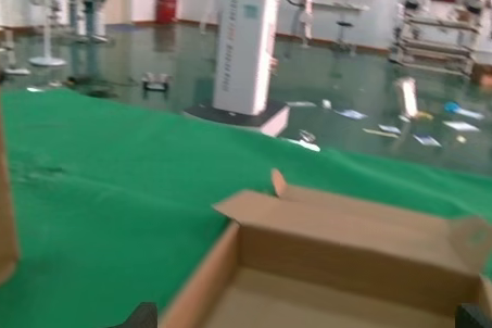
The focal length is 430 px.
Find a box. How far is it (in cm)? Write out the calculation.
Location: (347, 307)
Endpoints: (188, 281), (489, 281)
Span in pixels = 489 - 188 = 301 px
Physical span ~ 26.5 cm
Depth = focal length * physical span / span in pixels = 430 * 26.5 / 301 = 37.9 cm
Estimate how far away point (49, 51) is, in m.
4.49
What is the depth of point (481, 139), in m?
3.58
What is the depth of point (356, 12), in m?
6.21
